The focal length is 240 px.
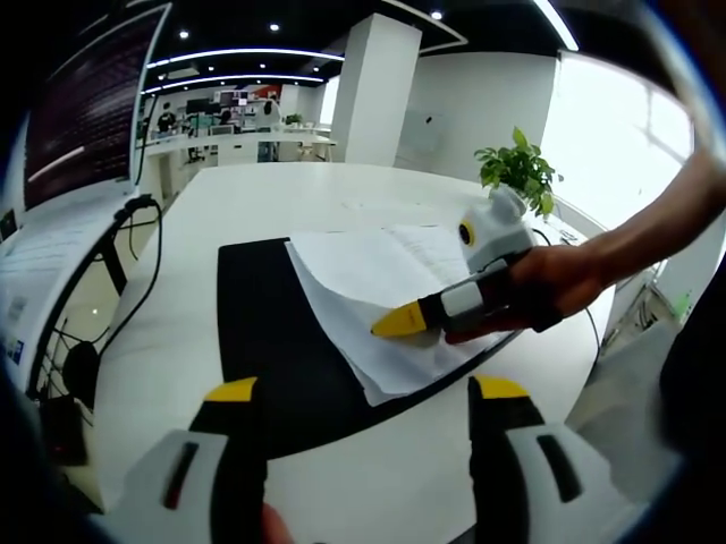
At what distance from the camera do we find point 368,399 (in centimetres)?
18.7

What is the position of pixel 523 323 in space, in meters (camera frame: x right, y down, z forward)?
(0.157, 0.051, 0.197)

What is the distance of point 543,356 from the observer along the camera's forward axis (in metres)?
0.254

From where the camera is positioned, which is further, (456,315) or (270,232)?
(270,232)

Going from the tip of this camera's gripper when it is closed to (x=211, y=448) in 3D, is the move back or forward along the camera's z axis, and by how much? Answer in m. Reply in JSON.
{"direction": "back", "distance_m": 0.071}

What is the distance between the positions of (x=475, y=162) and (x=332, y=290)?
2933 mm

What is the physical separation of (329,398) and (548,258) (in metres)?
0.233

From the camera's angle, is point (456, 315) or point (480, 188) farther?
point (480, 188)

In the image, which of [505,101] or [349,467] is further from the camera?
[505,101]

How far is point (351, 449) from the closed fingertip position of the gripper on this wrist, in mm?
88

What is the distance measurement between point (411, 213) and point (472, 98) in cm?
292.5

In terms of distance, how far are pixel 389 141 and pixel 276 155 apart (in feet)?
8.506

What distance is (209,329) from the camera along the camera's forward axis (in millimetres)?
211

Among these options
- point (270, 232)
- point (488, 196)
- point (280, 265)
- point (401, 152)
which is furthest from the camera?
point (401, 152)

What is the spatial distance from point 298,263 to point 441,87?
143.04 inches

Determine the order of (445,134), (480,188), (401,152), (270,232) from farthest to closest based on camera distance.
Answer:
(401,152) → (445,134) → (480,188) → (270,232)

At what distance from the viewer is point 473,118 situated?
7.624 feet

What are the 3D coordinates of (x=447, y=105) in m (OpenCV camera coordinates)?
(1.121, -2.288, 2.570)

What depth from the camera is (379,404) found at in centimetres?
18.7

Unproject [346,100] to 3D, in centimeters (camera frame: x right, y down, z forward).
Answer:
(-23.9, -212.0, 239.0)

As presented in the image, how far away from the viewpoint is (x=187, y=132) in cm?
347.1

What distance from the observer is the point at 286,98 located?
18.018 ft

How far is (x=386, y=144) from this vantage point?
9.208 ft

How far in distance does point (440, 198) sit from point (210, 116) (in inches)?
218.03

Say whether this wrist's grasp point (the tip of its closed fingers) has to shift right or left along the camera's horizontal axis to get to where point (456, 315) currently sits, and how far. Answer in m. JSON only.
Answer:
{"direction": "right", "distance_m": 0.070}

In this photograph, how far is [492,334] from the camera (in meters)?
0.268

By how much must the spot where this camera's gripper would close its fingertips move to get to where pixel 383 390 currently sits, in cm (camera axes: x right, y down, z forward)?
(1.3, 4.7, 8.0)
